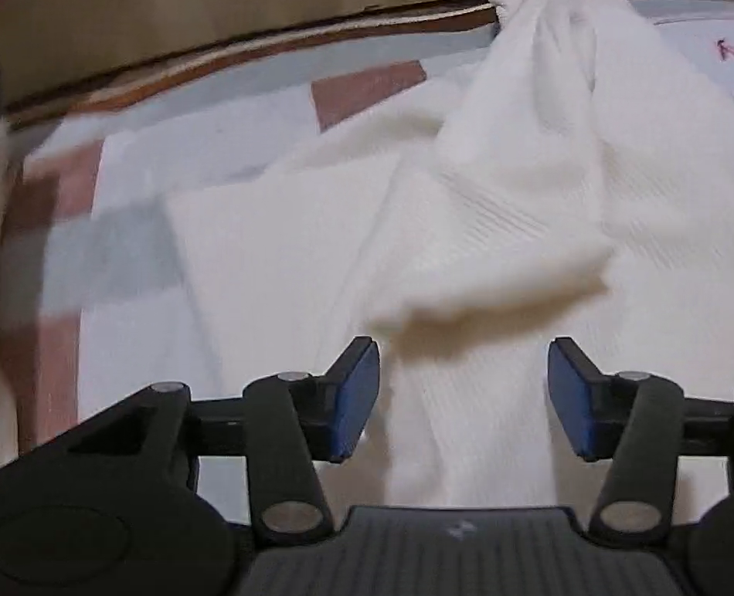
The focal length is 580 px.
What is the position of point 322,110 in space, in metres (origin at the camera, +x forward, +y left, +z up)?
(0.305, 0.026, 0.101)

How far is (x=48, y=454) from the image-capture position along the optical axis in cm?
7.4

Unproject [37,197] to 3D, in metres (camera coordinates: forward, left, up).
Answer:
(0.303, 0.199, 0.054)

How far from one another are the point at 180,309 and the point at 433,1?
28.4 centimetres

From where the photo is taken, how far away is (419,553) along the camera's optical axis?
0.061 m

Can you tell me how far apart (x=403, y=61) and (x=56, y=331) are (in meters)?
0.242

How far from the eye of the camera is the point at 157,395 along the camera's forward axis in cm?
9.7

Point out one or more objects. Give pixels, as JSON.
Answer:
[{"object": "cream waffle-knit garment", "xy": [591, 218]}]

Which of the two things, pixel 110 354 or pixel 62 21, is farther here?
pixel 62 21

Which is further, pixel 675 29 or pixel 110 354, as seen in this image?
pixel 675 29

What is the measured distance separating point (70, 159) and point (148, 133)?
0.181ft

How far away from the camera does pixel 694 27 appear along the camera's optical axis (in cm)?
31.2

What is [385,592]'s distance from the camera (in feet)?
0.179

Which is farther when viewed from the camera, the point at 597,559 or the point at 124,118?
the point at 124,118

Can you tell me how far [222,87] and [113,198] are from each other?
0.098 metres

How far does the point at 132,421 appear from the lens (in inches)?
3.60

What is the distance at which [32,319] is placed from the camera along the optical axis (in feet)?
0.835

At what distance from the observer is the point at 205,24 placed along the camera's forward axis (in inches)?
14.29
